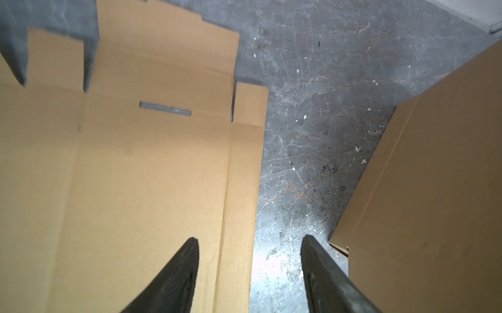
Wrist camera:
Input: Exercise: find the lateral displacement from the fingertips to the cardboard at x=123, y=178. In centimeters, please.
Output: left: 14.1
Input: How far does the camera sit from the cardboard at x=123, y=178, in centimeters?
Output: 19.6
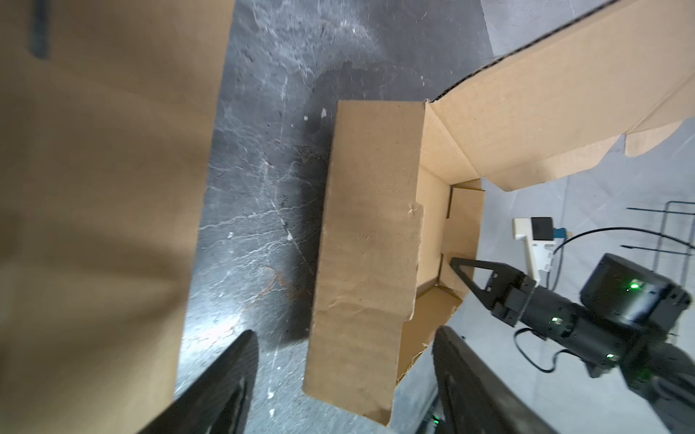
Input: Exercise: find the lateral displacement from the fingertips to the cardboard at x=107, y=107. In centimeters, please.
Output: left: 7.6
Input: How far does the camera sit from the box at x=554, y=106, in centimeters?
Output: 17.1
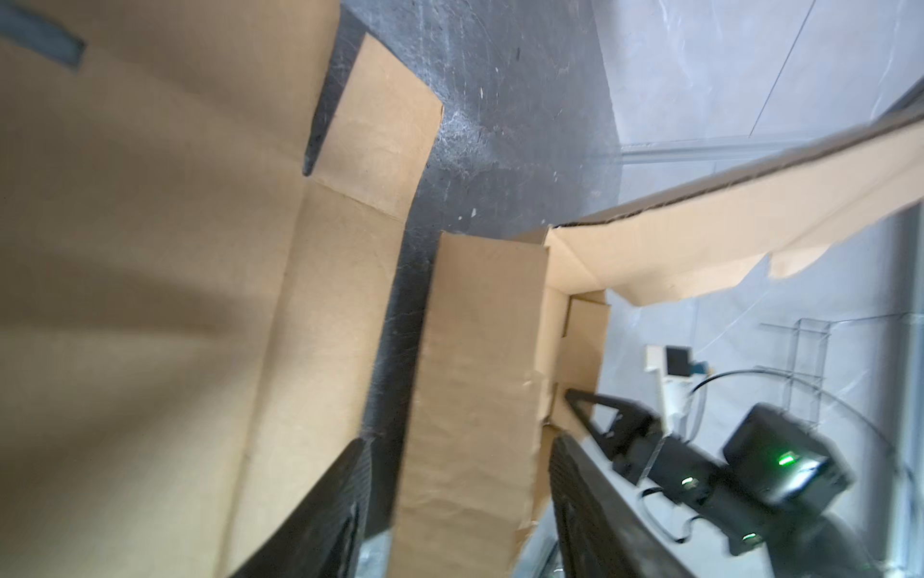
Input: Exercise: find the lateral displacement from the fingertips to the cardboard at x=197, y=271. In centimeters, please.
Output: left: 7.3
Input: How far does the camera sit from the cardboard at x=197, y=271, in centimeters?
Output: 9.0
